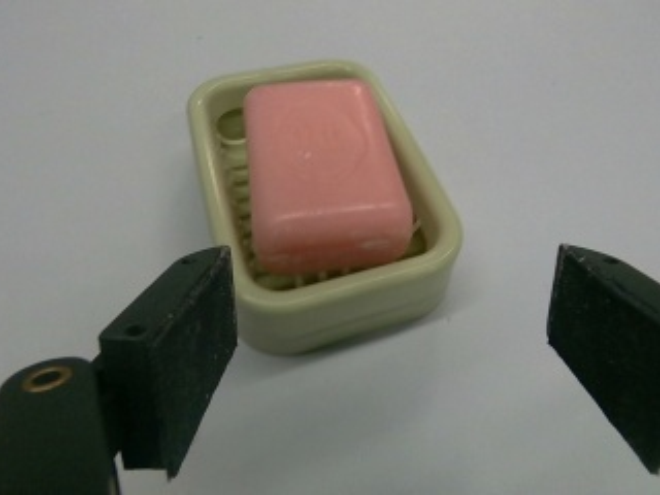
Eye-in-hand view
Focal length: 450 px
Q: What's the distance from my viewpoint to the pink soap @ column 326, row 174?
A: 15.2 centimeters.
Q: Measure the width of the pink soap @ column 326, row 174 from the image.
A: 5.1 centimeters.
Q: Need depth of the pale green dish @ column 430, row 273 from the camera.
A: 14.8 centimeters.
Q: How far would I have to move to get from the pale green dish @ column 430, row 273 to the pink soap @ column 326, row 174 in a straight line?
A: 4.8 centimeters.
